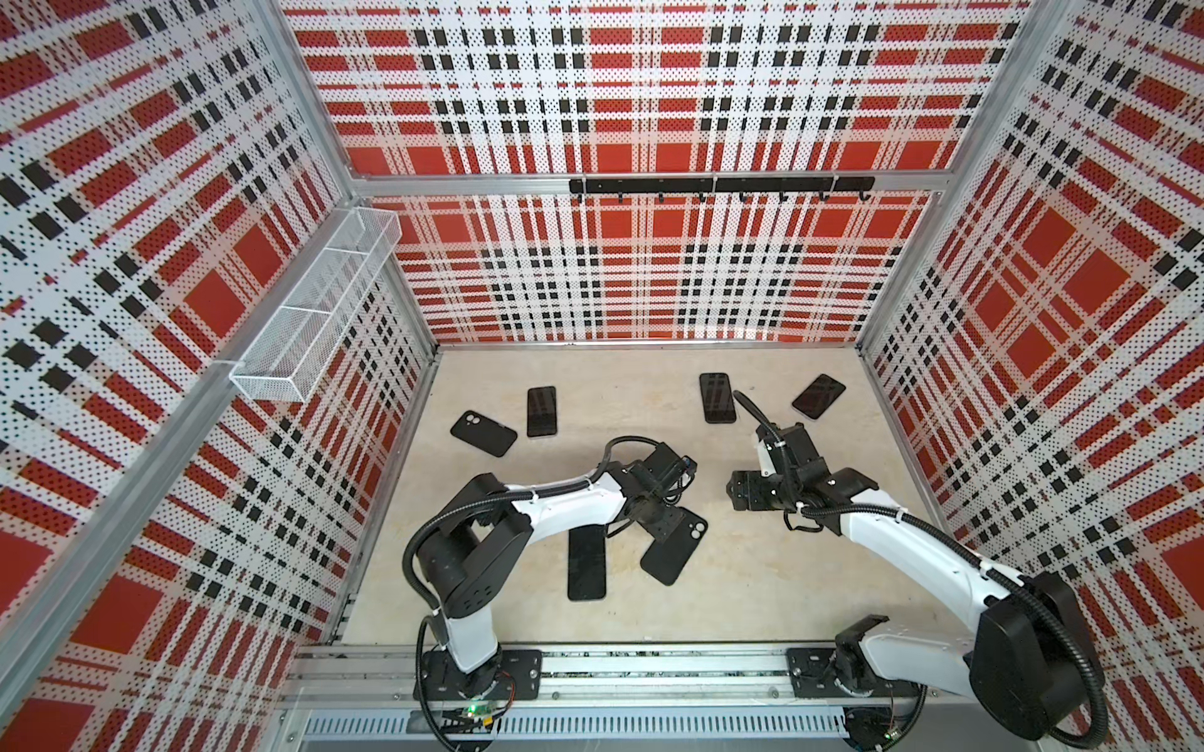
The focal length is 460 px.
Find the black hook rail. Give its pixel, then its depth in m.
(579, 187), 0.891 m
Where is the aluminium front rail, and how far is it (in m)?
(357, 673), 0.764 m
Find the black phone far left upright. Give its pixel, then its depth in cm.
(542, 416), 107.8 cm
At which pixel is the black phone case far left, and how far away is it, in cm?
(476, 428), 106.7 cm
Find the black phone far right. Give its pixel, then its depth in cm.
(824, 391), 116.0 cm
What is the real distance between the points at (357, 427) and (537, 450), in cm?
37.3
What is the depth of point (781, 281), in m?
1.144
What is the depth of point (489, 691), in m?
0.721
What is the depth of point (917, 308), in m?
1.059
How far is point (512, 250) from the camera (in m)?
1.059
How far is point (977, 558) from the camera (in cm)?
46.9
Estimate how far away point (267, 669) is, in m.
0.712
